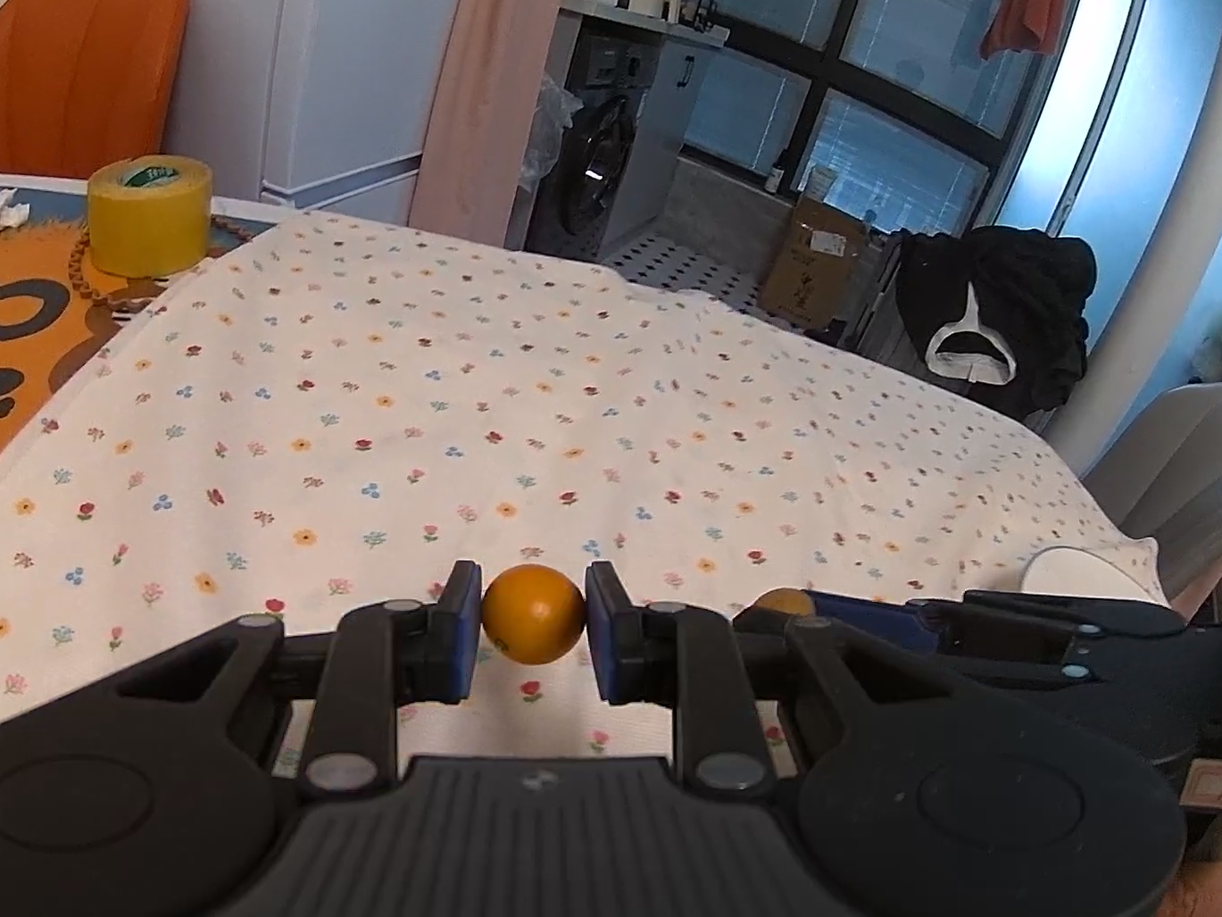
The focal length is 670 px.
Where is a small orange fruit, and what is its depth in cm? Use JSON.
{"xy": [531, 614], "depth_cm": 13.0}
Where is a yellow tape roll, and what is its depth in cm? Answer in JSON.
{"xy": [149, 208], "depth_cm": 31.3}
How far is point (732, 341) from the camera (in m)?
0.429
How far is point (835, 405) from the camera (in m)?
0.407
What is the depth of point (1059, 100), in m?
1.554
